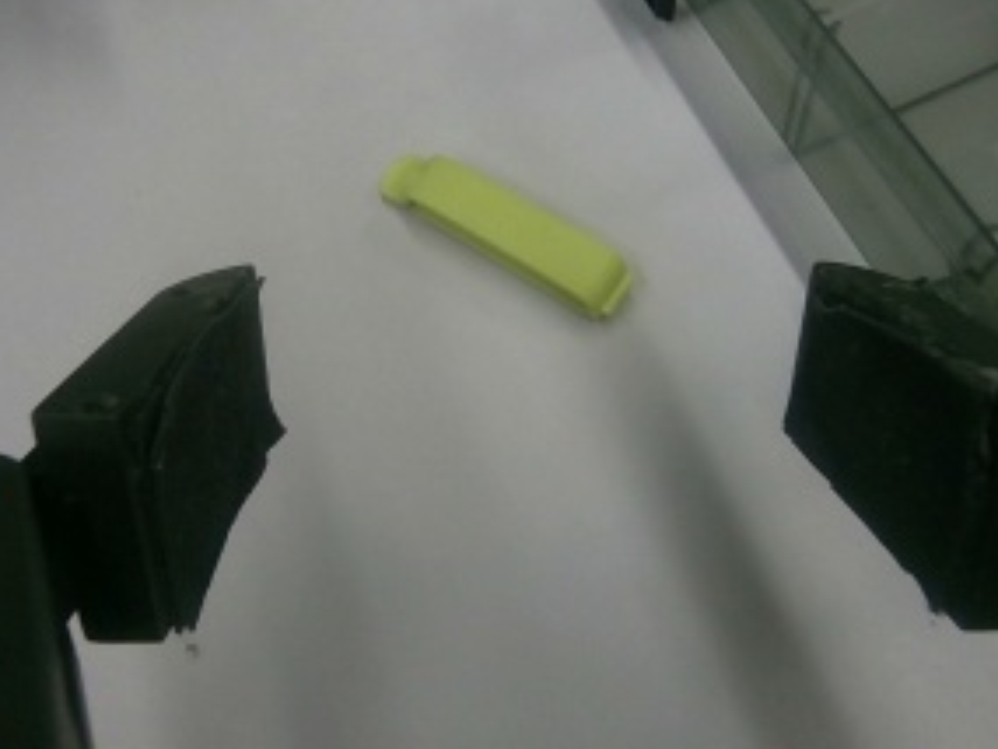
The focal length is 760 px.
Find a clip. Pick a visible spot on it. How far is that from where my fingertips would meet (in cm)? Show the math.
Where the fingertips would meet: at (535, 373), depth ≈ 11.2 cm
Clip: at (509, 236), depth ≈ 16.6 cm
Ahead = object depth - fingertip depth = 16.6 - 11.2 = 5.4 cm
Right of the fingertips ≈ -0.1 cm
Down from the fingertips ≈ -2.7 cm
Distance = √(ahead² + right² + down²) = √(5.4² + (-0.1)² + (-2.7)²) = 6.0 cm
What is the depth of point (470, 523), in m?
0.155
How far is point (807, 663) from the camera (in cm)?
13.3
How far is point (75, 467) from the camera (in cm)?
6.8
